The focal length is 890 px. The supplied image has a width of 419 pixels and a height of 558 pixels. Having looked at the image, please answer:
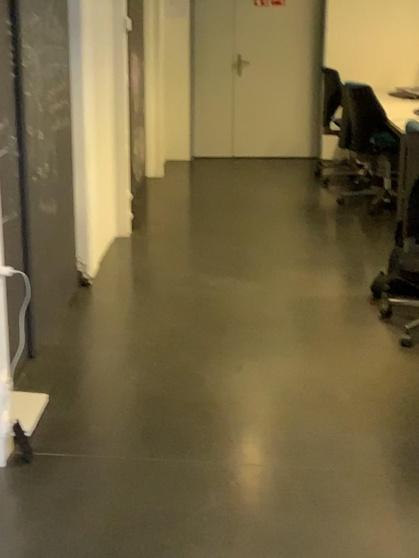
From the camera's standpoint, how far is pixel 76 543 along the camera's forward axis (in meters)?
2.74

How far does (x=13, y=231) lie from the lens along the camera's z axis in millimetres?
3806

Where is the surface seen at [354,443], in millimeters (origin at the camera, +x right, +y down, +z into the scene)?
(526, 598, 3361)

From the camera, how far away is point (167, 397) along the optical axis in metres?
3.72

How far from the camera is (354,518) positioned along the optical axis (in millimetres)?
2894

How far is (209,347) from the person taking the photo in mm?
4262

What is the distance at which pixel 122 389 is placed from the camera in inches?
149

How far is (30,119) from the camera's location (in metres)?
3.84

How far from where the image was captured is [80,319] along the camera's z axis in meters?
4.58

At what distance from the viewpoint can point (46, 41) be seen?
395cm
